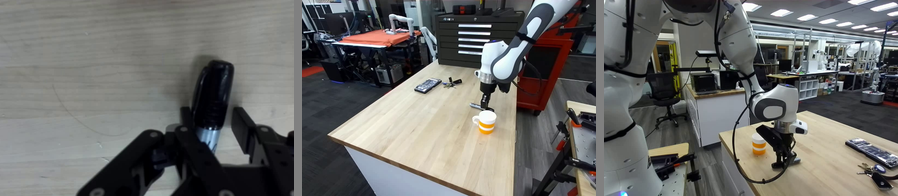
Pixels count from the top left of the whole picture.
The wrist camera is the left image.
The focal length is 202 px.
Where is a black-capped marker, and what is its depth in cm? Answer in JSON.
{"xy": [215, 93], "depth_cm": 14.4}
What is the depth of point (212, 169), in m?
0.084
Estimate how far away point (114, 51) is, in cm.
14.9
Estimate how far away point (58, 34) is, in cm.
14.3
